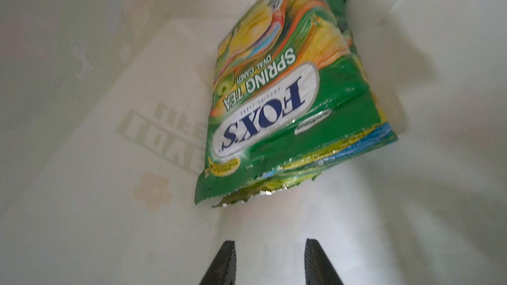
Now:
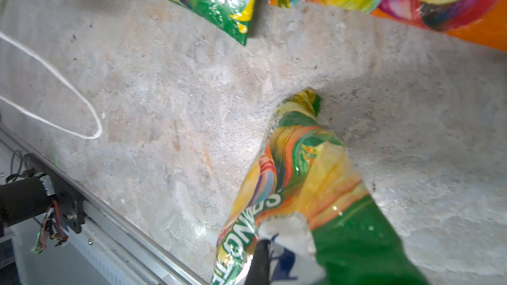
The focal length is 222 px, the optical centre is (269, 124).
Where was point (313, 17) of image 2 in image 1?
out of view
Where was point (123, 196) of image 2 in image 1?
out of view
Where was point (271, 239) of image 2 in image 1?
moved
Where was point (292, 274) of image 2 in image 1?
moved
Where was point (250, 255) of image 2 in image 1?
moved
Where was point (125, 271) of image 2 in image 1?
out of view
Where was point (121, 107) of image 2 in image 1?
out of view
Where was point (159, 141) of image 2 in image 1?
out of view
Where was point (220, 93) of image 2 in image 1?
out of view
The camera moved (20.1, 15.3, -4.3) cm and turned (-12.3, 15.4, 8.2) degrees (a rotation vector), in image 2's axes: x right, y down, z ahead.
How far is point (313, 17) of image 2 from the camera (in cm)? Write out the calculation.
Same point in image 1: out of view, so can't triangulate
Depth ~ 14.6 cm
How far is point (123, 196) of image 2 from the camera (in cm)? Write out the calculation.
Same point in image 1: out of view, so can't triangulate
Depth ~ 30.4 cm
